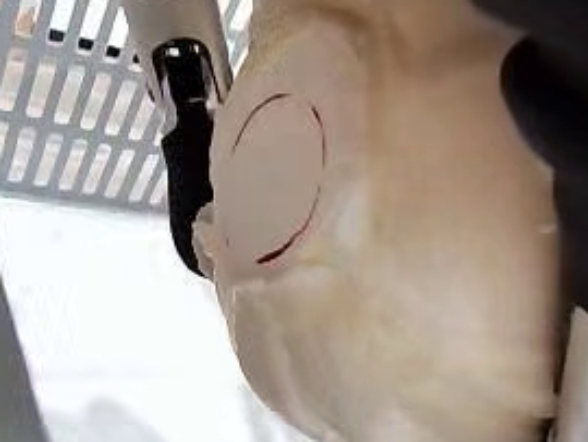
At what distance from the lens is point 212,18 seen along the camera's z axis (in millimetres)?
152

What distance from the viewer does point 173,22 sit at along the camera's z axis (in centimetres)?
14.7

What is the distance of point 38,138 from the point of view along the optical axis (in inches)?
12.41

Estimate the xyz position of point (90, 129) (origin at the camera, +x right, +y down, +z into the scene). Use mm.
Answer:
(-92, -41, 323)

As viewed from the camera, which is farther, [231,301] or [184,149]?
[184,149]

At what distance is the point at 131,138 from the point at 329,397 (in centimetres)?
26.0

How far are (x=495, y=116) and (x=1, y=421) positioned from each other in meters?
0.081

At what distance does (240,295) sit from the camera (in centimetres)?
10.5

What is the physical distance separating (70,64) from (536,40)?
27.0 centimetres

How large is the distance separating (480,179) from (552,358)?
0.026 metres

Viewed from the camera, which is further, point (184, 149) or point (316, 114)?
point (184, 149)

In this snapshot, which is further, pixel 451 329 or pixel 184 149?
pixel 184 149

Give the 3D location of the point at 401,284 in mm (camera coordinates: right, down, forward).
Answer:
(14, 8, 84)

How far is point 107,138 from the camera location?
1.078 feet

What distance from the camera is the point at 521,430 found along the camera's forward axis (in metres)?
0.089

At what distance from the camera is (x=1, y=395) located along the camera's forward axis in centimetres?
10.3

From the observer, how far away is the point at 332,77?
90mm

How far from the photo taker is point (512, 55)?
0.230ft

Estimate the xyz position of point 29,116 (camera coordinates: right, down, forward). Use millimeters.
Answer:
(-113, -44, 308)

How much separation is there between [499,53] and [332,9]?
0.085 ft
